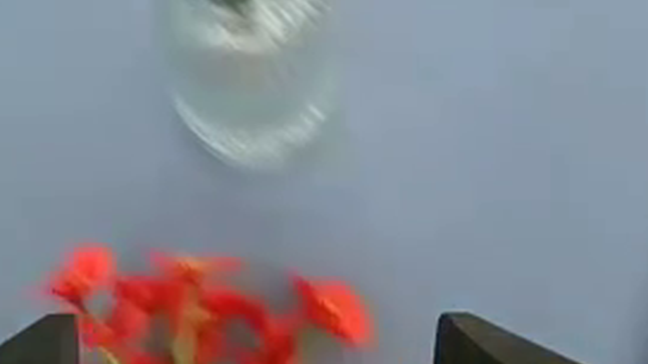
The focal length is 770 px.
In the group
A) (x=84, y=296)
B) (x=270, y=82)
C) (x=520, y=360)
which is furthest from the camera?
(x=84, y=296)

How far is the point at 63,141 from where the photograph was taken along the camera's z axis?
0.33m

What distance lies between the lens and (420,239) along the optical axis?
0.31 m

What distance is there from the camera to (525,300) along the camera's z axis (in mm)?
308

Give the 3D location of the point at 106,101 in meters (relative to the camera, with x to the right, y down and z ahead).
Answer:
(-0.096, -0.036, 0.332)

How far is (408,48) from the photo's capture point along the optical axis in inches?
13.18

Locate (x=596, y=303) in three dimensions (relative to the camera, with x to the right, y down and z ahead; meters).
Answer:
(0.101, 0.046, 0.307)

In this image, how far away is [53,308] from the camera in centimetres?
30.8

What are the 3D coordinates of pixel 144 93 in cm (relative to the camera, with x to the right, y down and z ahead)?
(-7.9, -3.8, 33.2)

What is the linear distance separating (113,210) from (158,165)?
27 millimetres

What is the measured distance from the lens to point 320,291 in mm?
291

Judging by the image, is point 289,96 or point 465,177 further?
point 465,177

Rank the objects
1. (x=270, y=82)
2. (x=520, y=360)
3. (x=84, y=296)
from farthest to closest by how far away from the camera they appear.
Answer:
(x=84, y=296) > (x=270, y=82) > (x=520, y=360)

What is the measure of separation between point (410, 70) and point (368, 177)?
0.05 m

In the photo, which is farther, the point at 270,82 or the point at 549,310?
the point at 549,310

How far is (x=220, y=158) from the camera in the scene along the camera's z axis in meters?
0.33

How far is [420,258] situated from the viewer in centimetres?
31.2

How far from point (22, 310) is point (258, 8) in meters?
0.17

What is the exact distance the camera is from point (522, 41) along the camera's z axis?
0.33 meters

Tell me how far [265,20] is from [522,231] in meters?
0.14

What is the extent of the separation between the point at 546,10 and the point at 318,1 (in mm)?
132

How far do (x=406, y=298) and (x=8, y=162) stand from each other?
0.18 metres

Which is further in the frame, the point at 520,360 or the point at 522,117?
the point at 522,117
